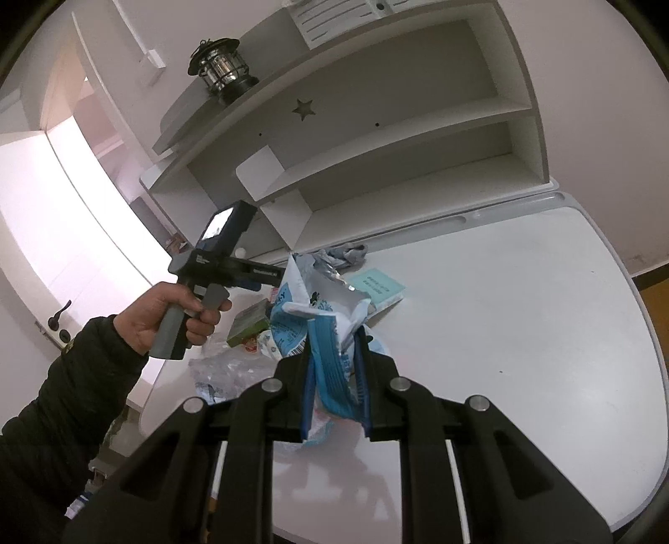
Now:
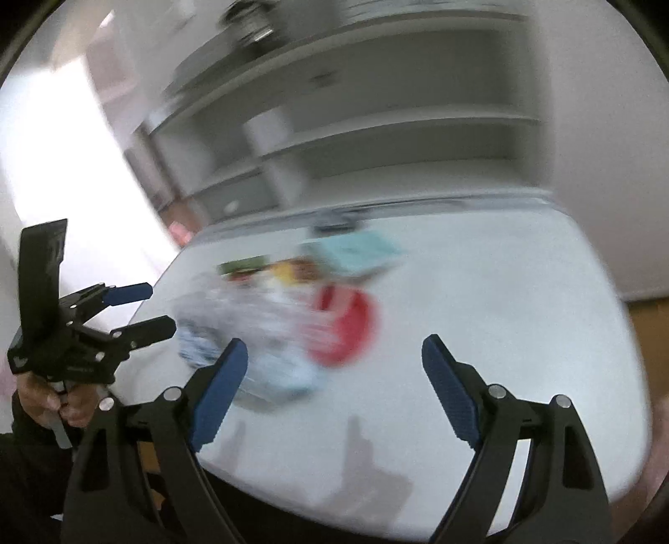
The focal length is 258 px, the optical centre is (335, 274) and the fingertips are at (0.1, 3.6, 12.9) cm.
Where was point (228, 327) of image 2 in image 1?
[237, 391]
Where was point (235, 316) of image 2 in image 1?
[241, 383]
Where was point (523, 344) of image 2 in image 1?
[538, 377]
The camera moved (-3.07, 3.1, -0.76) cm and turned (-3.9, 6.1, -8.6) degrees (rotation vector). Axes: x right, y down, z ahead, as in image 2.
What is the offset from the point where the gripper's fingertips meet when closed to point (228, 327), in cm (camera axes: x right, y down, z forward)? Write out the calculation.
Same point in image 1: (237, 391)
Lens distortion: too large to triangulate
Estimated depth ≈ 20.2 cm
Right of the camera ≈ -9.1 cm
Down from the camera ≈ 4.5 cm
From the fingertips = (right, down, depth) - fingertips = (-9.1, 4.5, 20.2) - (0.1, 3.6, 12.9) = (-9.2, 0.9, 7.3) cm
Would closing now pinch that exact spot? no
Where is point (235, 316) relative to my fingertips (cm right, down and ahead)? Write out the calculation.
Same point in image 1: (241, 383)
Lens distortion: too large to triangulate
Estimated depth ≈ 20.3 cm
Right of the camera ≈ -8.5 cm
Down from the camera ≈ 3.6 cm
From the fingertips = (right, down, depth) - fingertips = (-8.5, 3.6, 20.3) - (0.1, 3.6, 12.9) = (-8.6, 0.0, 7.4) cm
Would closing now pinch that exact spot? no
